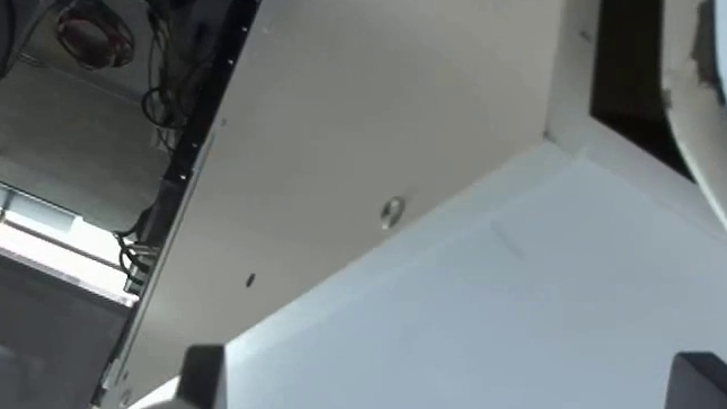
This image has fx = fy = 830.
Q: How far does the camera sit from the spot at pixel column 272, row 406 (centimetres)?
A: 26.1 cm
Q: Find the distance between the spot at pixel column 355, row 56 and the camera. I need it in centimetres.
A: 28.1 cm
Q: What is the range offset of the spot at pixel column 97, row 198 behind the spot at pixel column 508, row 229 (centimetres)?
A: 265.7 cm
Q: How much distance separates the camera from the spot at pixel column 74, row 198 (centimetres)?
A: 286.2 cm
Q: Estimate depth: the spot at pixel column 213, row 260. I need it in centimetres.
A: 31.0 cm
Q: For this image, determine the depth of the spot at pixel column 632, row 311. I need it in centimetres.
A: 18.6 cm
Q: Q: distance between the spot at pixel column 74, row 198 and the spot at pixel column 632, row 311 (centimetres)?
A: 288.7 cm
